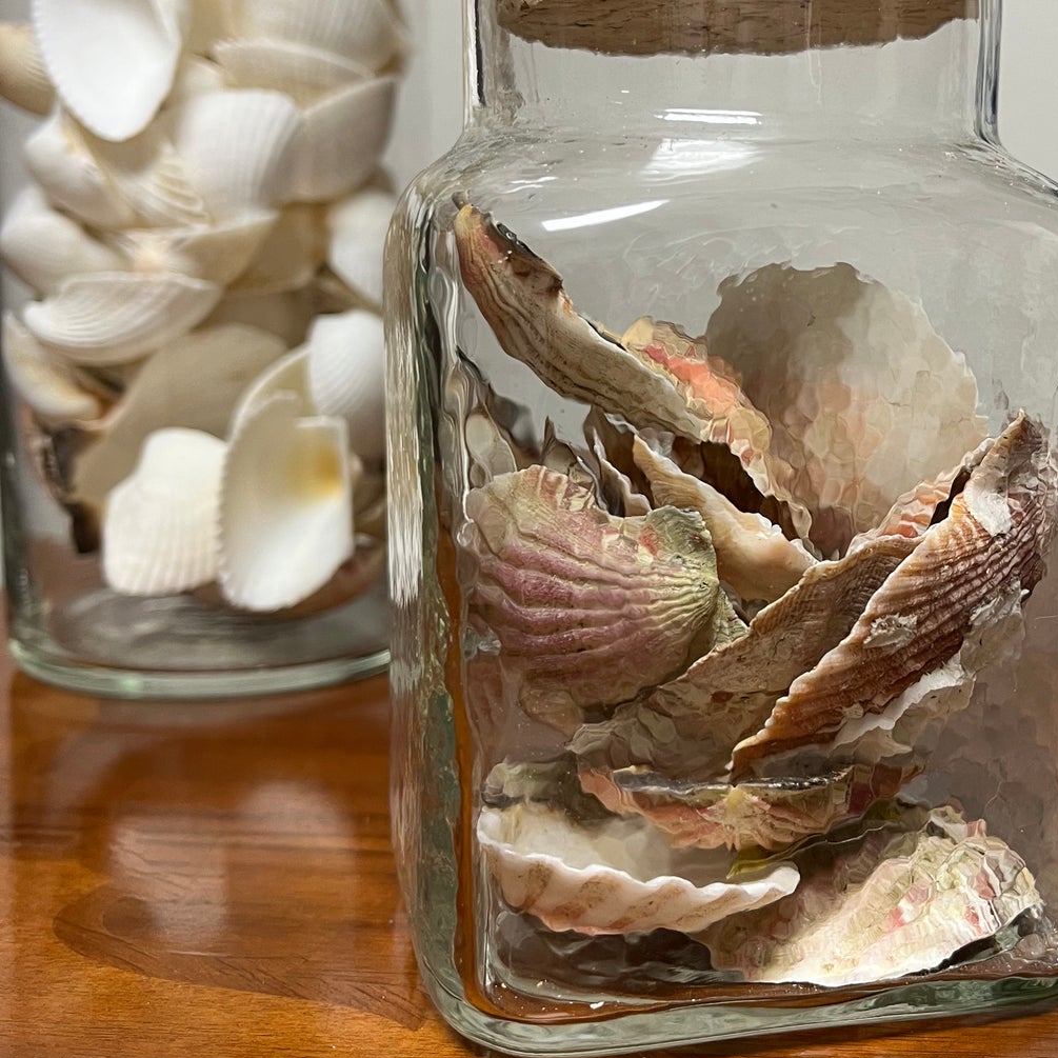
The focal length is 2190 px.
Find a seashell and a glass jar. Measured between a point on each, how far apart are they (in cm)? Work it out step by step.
Seashell: at (927, 617), depth ≈ 27.9 cm
Glass jar: at (743, 422), depth ≈ 29.1 cm
Offset across the image ≈ 3.4 cm
Depth offset = 29.1 − 27.9 = 1.2 cm
Total distance = √(offset across the image² + depth offset²) = √(3.4² + 1.2²) = 3.6 cm
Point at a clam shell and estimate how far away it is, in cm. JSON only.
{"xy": [883, 905], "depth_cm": 28.6}
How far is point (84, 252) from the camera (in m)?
0.430
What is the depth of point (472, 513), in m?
0.283
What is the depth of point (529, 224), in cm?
28.6
